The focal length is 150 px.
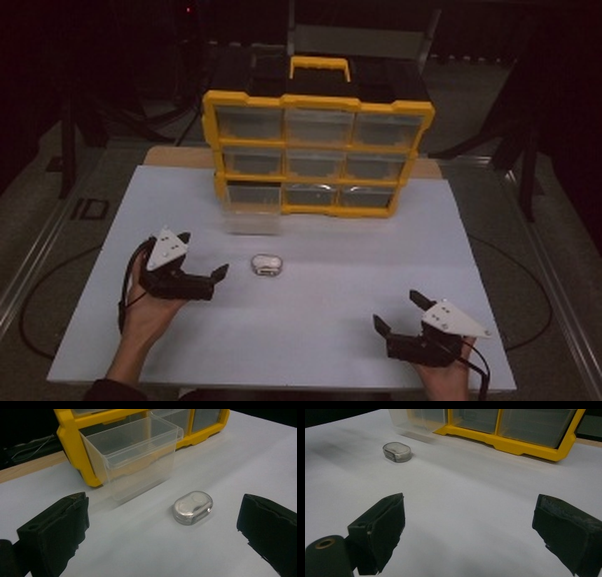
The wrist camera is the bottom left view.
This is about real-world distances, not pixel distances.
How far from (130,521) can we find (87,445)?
12.2 cm

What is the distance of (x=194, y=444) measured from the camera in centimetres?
37.5

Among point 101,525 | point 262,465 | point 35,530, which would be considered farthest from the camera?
point 262,465

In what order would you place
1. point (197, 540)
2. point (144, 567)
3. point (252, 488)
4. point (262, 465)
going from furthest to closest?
1. point (262, 465)
2. point (252, 488)
3. point (197, 540)
4. point (144, 567)

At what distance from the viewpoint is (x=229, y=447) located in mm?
364

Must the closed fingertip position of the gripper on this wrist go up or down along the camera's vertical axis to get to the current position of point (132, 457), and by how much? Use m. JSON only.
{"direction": "up", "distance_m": 0.050}

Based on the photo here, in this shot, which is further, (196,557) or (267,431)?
(267,431)

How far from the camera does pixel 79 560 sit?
0.193 meters

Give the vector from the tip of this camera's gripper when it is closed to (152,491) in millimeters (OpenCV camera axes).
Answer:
(-3, -11, 160)

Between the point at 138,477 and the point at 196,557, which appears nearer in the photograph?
the point at 196,557

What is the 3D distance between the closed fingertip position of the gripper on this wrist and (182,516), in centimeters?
11.1

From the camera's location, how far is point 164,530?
0.219 meters

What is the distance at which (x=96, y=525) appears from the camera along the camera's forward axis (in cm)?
22.8

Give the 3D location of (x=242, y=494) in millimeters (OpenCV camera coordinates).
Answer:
(162, 1, 262)

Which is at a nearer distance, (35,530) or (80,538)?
(35,530)

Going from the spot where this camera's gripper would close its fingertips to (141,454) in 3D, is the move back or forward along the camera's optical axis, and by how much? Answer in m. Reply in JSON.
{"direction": "forward", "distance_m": 0.071}

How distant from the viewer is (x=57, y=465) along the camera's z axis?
0.334m

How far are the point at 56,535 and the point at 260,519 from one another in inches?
3.65

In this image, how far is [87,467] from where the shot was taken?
0.777 feet

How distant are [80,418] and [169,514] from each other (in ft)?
0.607

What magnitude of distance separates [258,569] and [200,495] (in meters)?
0.116

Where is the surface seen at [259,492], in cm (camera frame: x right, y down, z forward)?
(19.3, -0.1, 26.3)

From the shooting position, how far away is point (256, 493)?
0.857 ft

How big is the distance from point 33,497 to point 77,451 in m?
0.136

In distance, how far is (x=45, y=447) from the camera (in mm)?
1568

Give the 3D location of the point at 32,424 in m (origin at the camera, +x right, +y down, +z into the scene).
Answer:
(-1.119, -0.668, 1.455)

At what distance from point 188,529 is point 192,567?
0.052 metres
